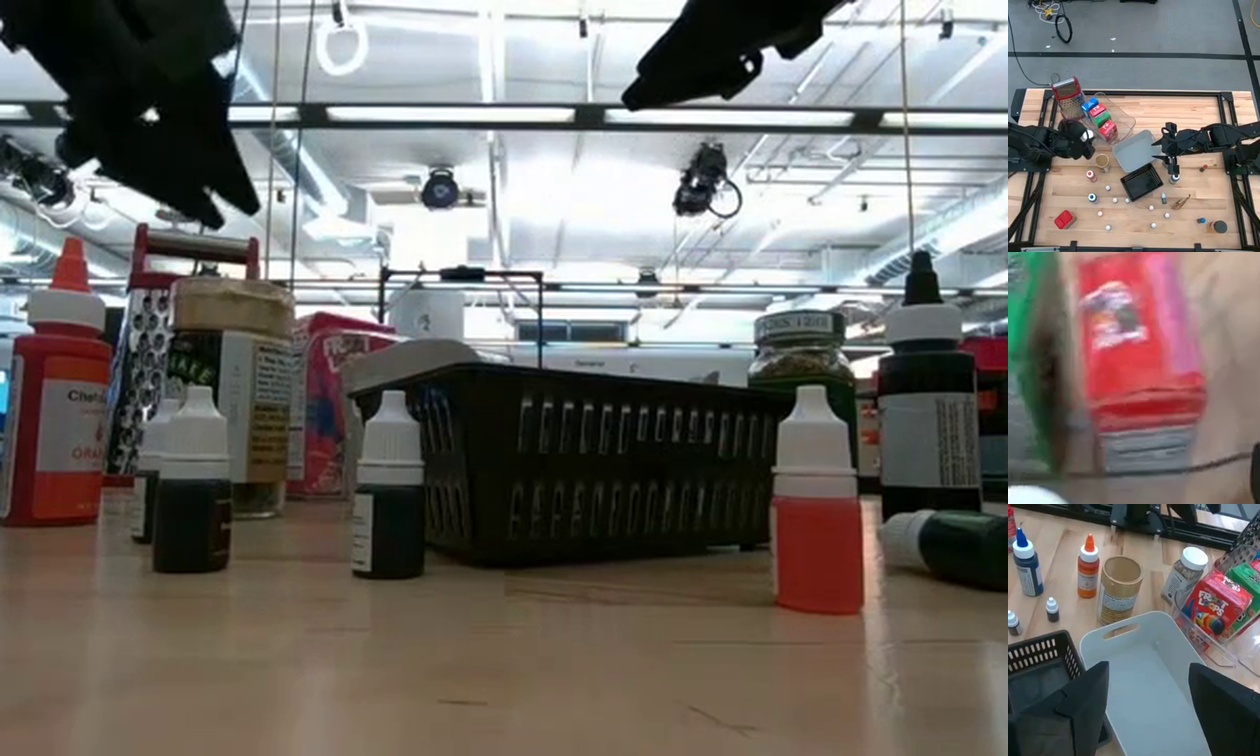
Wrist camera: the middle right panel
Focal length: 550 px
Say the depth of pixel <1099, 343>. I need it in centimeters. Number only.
19.2

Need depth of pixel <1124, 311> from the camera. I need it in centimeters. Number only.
20.0

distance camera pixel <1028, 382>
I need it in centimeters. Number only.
21.1

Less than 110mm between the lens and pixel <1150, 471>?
nope

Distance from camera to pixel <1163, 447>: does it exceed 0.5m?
nope

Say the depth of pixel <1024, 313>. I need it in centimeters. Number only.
19.9

